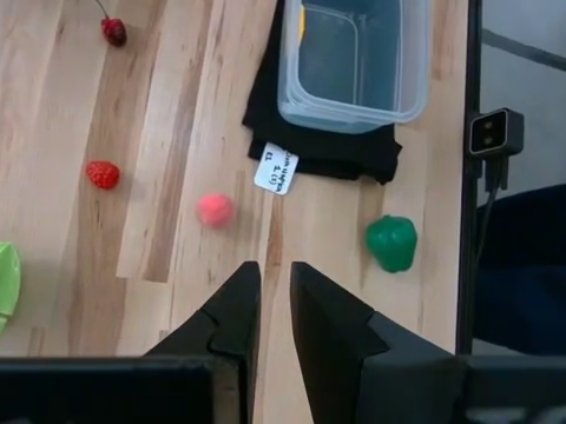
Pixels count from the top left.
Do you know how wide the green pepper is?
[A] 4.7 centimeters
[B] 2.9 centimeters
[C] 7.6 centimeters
[A]
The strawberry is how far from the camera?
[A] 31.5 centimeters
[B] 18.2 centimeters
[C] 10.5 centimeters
[A]
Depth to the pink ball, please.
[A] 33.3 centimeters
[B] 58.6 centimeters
[A]
